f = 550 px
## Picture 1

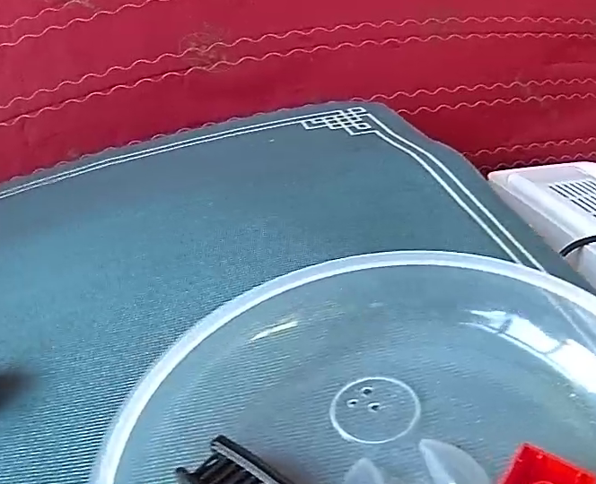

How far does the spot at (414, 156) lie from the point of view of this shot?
Around 17.8 inches.
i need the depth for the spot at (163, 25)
Around 24.8 inches.
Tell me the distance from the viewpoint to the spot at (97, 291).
Around 13.3 inches.
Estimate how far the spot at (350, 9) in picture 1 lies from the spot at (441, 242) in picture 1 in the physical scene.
Around 17.7 inches.
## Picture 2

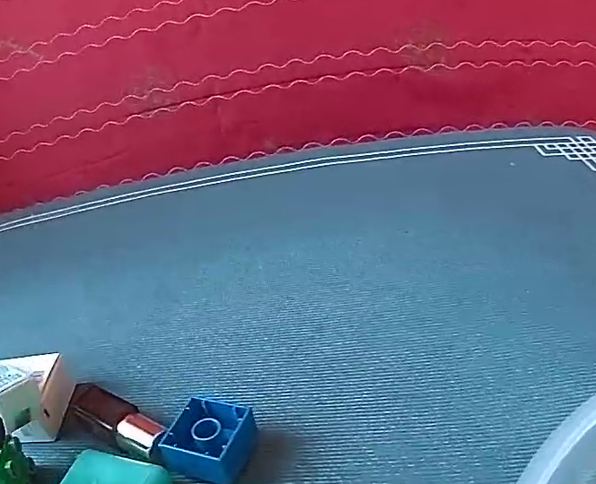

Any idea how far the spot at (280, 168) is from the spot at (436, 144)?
Around 6.2 inches.
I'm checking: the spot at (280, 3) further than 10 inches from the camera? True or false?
True.
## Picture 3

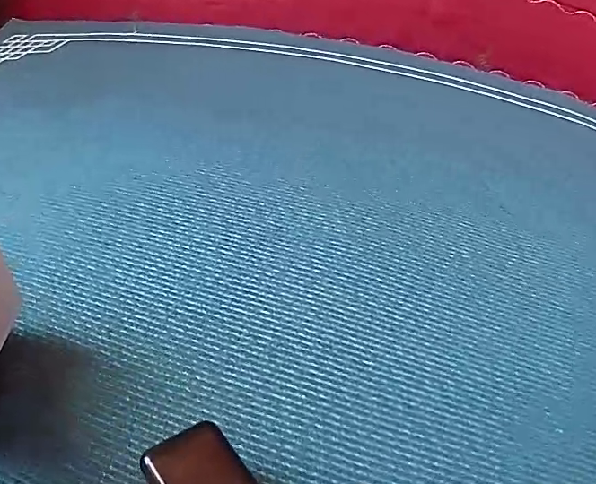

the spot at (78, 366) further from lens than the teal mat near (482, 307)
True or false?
False.
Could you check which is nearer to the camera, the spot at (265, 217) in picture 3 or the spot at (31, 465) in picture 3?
The spot at (31, 465) in picture 3.
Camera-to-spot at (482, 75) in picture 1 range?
Around 29.2 inches.
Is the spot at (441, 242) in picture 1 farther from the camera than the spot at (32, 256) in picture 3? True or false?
True.
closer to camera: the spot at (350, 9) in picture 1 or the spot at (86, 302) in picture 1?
The spot at (86, 302) in picture 1.
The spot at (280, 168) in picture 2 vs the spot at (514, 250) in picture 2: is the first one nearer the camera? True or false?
False.
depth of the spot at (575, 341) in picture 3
Around 6.5 inches.
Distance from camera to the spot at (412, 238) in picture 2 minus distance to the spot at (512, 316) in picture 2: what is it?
Around 3.5 inches.
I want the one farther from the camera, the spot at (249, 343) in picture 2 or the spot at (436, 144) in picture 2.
The spot at (436, 144) in picture 2.
